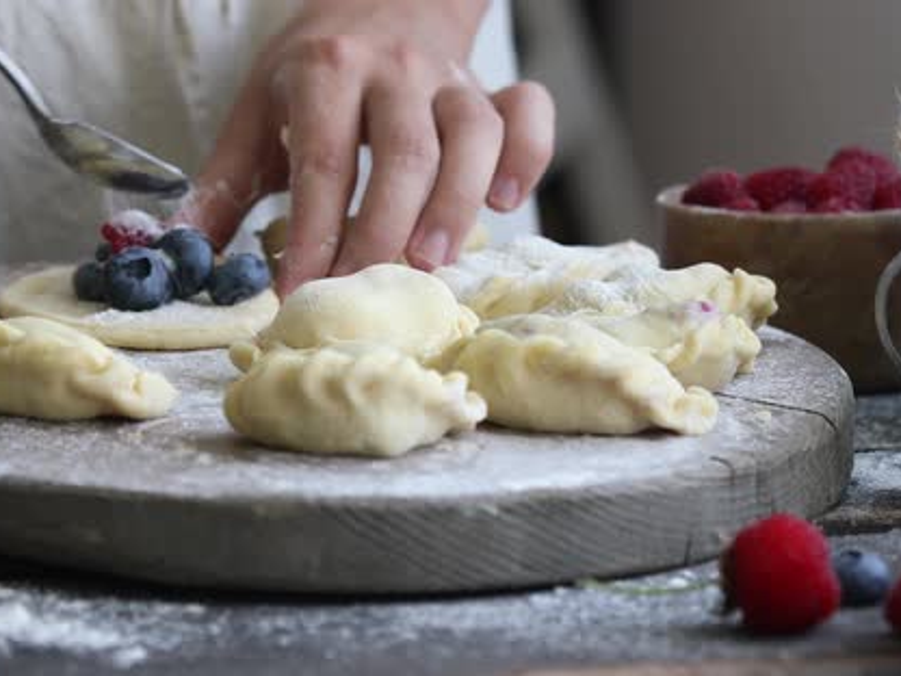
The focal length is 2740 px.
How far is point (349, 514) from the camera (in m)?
0.569
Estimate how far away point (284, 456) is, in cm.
60.2
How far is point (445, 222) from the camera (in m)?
0.765
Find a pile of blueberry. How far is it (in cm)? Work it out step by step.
Position in the image: (163, 267)
Endpoints: (81, 265), (269, 274)
Size in pixels = √((269 − 81)² + (274 − 265)²) = 188 px
Real size ≈ 5.1 cm
Depth = focal length × real size / size in pixels = 2740 × 5.1 / 188 = 74.3 cm
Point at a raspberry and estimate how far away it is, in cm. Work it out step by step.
Position in the image: (780, 575)
Endpoints: (754, 523), (806, 629)
Size in pixels = √((806 − 754)² + (629 − 523)²) = 118 px
Real size ≈ 2.4 cm
Depth = focal length × real size / size in pixels = 2740 × 2.4 / 118 = 55.7 cm
